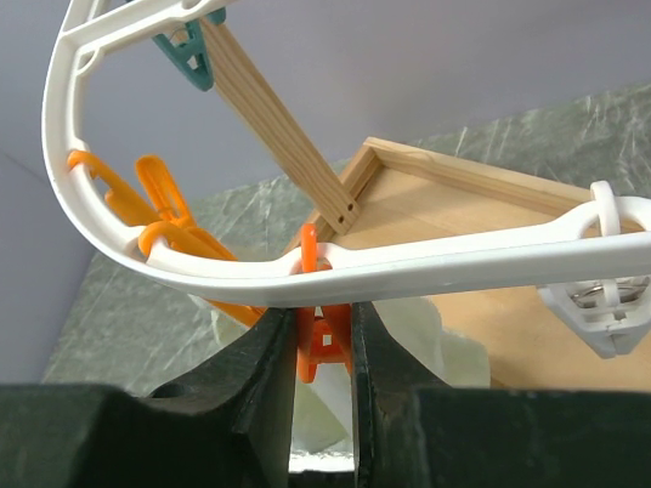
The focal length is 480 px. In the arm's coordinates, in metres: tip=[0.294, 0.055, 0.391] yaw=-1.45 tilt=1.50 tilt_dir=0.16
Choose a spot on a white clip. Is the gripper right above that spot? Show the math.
White clip: pixel (612, 313)
Where the gripper would land: (536, 483)
Offset right in the image ≈ 0.075 m
Offset up in the image ≈ -0.020 m, ignoring height (the point only appears above the landing spot because of the viewpoint)
Image right, in the arm's axes = (cos(yaw), sin(yaw)) = (cos(-1.45), sin(-1.45)) = (0.121, -0.993)
Image up, in the arm's axes = (-sin(yaw), cos(yaw)) = (0.993, 0.121)
Move = offset right * image right + offset up * image up = 0.075 * (0.121, -0.993) + (-0.020) * (0.993, 0.121) = (-0.011, -0.077) m
Target = tip + move = (0.294, 0.055) + (-0.011, -0.077) = (0.283, -0.022) m
Length of the move = sqrt((-0.011)^2 + (-0.077)^2) = 0.078 m
Lined up (within 0.02 m)? 0.078 >= 0.02, so no
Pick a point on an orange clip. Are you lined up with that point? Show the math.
Orange clip: pixel (330, 327)
Where the gripper would land: (536, 483)
Offset right in the image ≈ 0.007 m, ignoring height (the point only appears left of the landing spot because of the viewpoint)
Offset up in the image ≈ -0.013 m, ignoring height (the point only appears above the landing spot because of the viewpoint)
Image right, in the arm's axes = (cos(yaw), sin(yaw)) = (cos(-1.45), sin(-1.45)) = (0.121, -0.993)
Image up, in the arm's axes = (-sin(yaw), cos(yaw)) = (0.993, 0.121)
Move = offset right * image right + offset up * image up = 0.007 * (0.121, -0.993) + (-0.013) * (0.993, 0.121) = (-0.012, -0.009) m
Target = tip + move = (0.294, 0.055) + (-0.012, -0.009) = (0.282, 0.046) m
Length of the move = sqrt((-0.012)^2 + (-0.009)^2) = 0.015 m
Lined up (within 0.02 m)? 0.015 < 0.02, so yes
